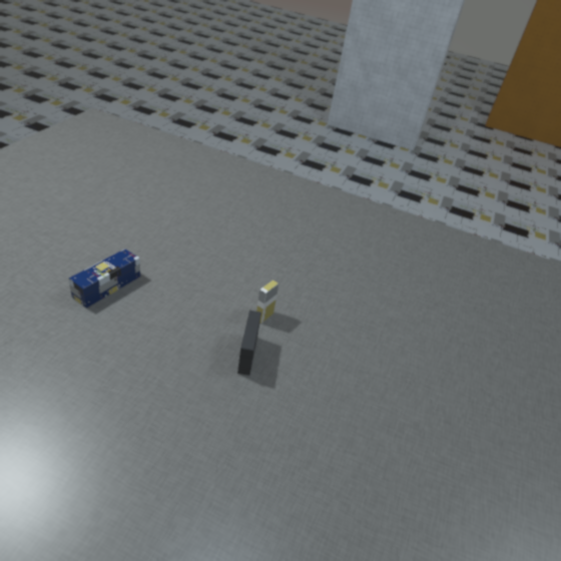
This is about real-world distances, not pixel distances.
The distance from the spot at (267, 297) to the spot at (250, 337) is 72 mm.
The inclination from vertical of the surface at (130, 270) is 0°.
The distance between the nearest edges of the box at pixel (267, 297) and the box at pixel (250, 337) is 24 mm.
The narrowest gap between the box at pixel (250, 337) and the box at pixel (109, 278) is 171 mm.
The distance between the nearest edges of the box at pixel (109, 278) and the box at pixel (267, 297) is 168 mm.
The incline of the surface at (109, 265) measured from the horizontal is 1°.
